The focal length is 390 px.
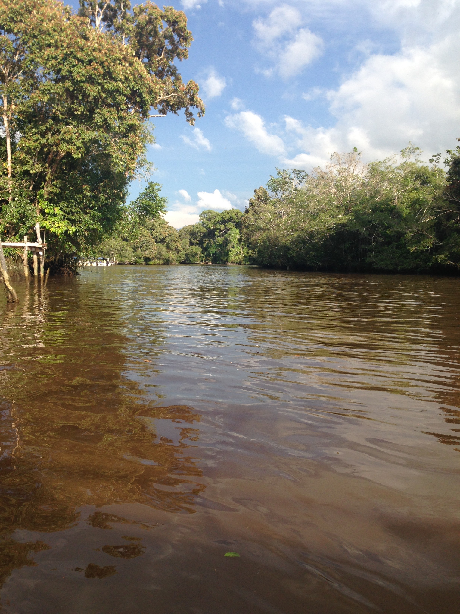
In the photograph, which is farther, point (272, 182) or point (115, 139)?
point (272, 182)

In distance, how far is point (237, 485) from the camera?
2.31 metres

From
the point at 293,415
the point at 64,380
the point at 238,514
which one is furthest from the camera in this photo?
the point at 64,380

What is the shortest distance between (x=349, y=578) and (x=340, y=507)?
1.67 feet

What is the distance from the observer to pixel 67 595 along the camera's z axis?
154 cm

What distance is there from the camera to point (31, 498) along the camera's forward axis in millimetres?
2152

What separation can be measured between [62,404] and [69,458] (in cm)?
110

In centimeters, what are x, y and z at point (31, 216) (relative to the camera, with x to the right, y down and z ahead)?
(-971, -445, 1891)

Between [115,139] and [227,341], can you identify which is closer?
[227,341]

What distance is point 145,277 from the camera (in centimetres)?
3023

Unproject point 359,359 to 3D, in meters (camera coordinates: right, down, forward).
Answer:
(1.81, 0.73, 5.40)

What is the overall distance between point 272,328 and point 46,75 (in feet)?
59.8

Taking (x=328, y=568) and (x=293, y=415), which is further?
(x=293, y=415)

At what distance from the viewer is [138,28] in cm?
2455

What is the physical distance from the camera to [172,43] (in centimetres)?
2564

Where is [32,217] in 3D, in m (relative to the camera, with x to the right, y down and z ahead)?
(-9.66, -4.39, 18.91)

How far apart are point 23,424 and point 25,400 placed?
611 millimetres

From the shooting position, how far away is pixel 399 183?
38.4 meters

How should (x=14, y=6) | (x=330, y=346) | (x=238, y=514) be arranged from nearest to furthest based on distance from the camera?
(x=238, y=514) < (x=330, y=346) < (x=14, y=6)

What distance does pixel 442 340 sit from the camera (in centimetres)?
679

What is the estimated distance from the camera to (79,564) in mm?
1689

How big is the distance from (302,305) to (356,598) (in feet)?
34.7

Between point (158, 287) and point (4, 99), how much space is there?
11.4 meters
